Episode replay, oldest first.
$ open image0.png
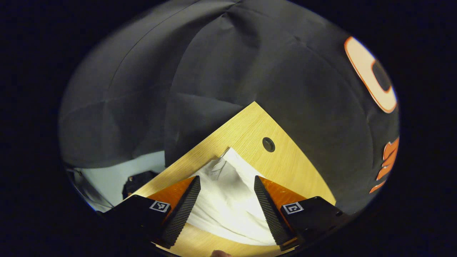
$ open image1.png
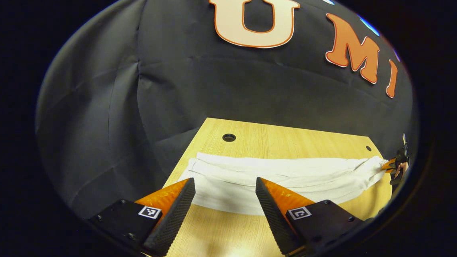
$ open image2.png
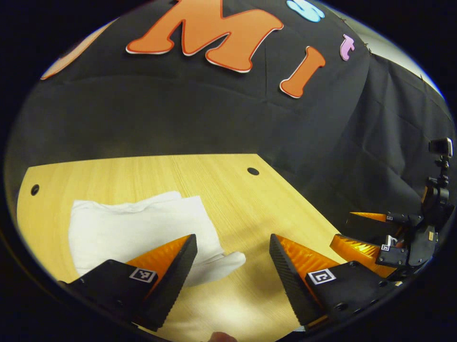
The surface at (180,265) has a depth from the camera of 87 mm.
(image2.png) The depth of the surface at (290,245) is 107 mm.
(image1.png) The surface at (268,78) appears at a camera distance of 328 mm.
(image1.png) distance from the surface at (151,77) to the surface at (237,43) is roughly 329 mm
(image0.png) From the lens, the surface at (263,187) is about 108 mm away.
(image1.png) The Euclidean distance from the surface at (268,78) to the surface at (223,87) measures 139 mm.
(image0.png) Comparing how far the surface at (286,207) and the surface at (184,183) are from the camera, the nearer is the surface at (286,207).
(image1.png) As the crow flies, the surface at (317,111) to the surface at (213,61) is 386 mm.
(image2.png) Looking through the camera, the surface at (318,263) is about 72 mm away.
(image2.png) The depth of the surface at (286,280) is 74 mm.
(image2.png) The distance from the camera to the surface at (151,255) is 89 mm.
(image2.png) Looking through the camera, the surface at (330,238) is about 291 mm away.
